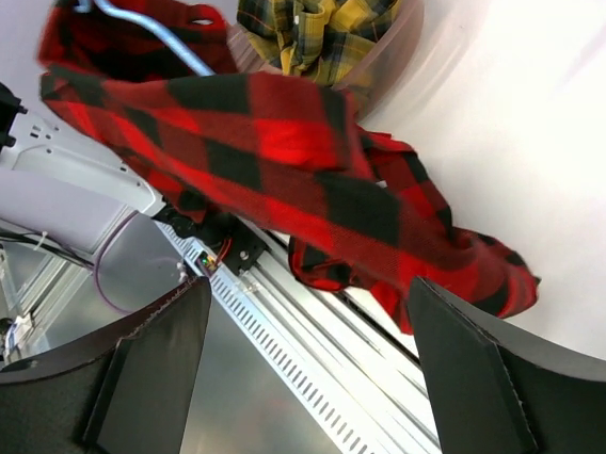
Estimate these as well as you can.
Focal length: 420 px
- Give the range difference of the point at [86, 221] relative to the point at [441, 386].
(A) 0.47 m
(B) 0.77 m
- (B) 0.77 m
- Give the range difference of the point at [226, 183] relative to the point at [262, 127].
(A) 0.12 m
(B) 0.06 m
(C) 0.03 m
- (C) 0.03 m
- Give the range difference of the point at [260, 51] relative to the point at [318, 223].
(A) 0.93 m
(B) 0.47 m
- (B) 0.47 m
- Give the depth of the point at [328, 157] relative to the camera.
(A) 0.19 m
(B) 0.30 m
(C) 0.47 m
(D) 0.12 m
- (A) 0.19 m
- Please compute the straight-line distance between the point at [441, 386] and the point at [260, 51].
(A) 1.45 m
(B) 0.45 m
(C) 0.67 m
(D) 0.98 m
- (C) 0.67 m
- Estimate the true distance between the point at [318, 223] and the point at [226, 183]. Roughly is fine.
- 0.05 m
